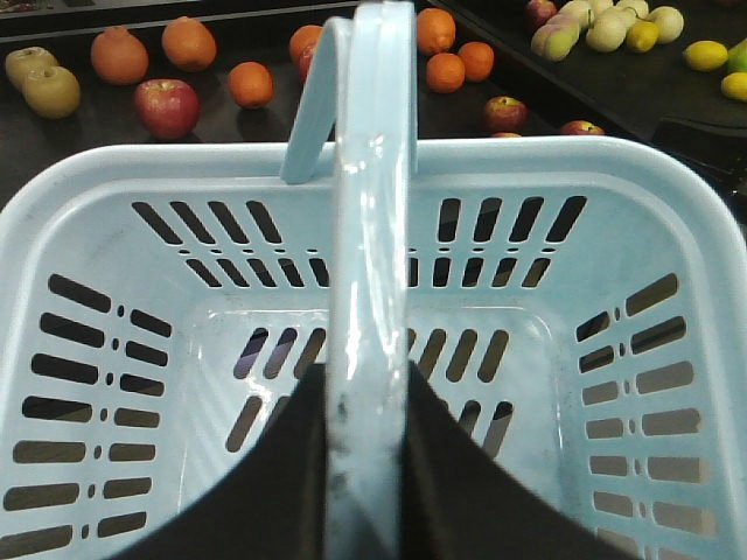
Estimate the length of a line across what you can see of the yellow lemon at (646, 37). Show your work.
Real size ≈ 6.2 cm
Edges: (628, 32), (656, 41)
Size in pixels = sqrt((656 - 628)^2 + (41 - 32)^2) = 29 px
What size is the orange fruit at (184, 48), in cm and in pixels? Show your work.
Real size ≈ 8.7 cm
Edges: (171, 61), (206, 27)
Size in pixels = sqrt((206 - 171)^2 + (61 - 27)^2) = 49 px
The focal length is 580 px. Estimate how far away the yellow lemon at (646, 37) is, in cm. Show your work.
Distance from the camera = focal length * real size / size in pixels = 580 * 6.2 / 29 = 124.0 cm
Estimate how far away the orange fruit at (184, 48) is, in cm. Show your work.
Distance from the camera = focal length * real size / size in pixels = 580 * 8.7 / 49 = 103.0 cm
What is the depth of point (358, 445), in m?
0.088
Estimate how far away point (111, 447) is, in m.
0.274
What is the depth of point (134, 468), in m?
0.286
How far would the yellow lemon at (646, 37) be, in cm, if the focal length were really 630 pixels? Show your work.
Distance from the camera = focal length * real size / size in pixels = 630 * 6.2 / 29 = 134.7 cm
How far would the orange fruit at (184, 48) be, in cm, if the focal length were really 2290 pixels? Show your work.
Distance from the camera = focal length * real size / size in pixels = 2290 * 8.7 / 49 = 406.6 cm
